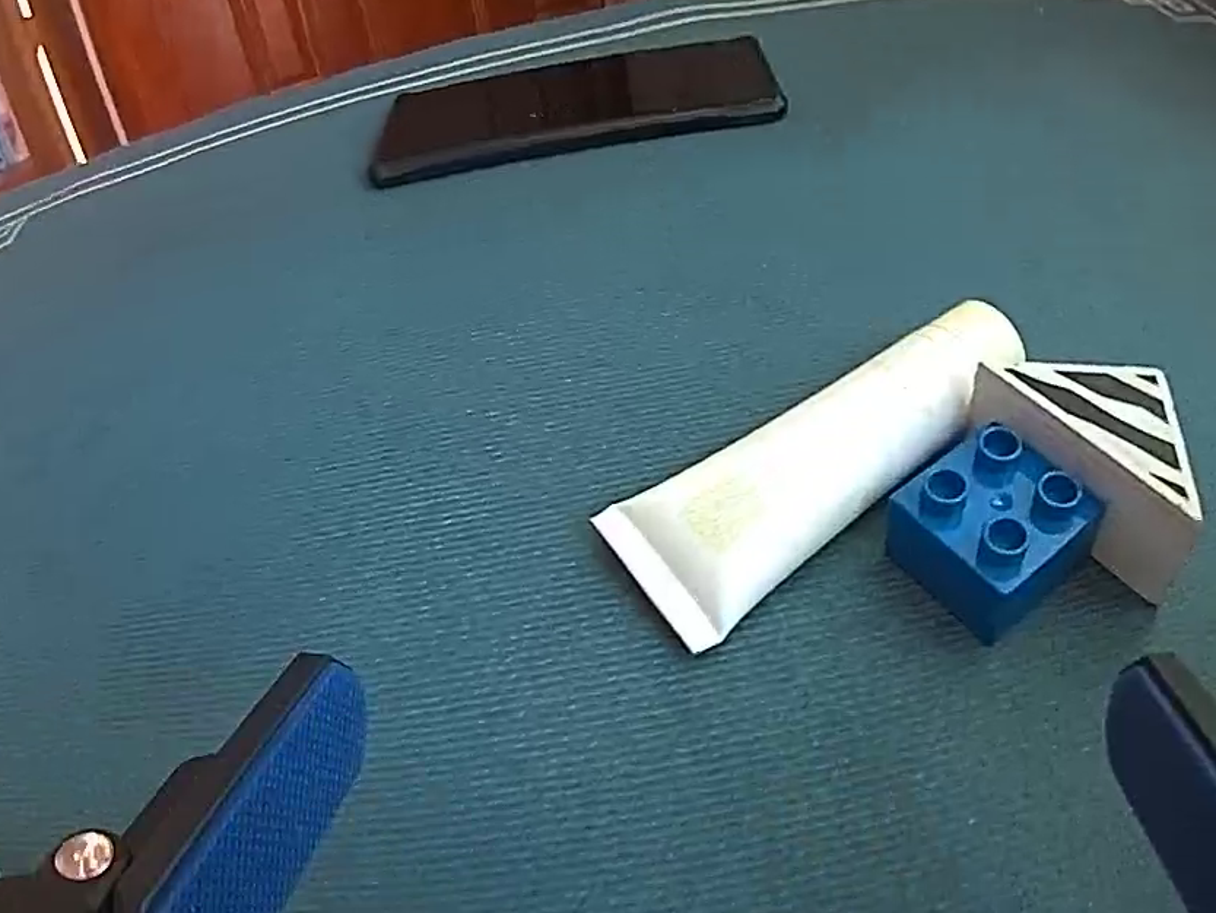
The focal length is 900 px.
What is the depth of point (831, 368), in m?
0.228
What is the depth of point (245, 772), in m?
0.078
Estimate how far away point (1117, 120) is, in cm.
31.9
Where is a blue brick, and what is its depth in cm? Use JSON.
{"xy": [990, 523], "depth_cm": 16.1}
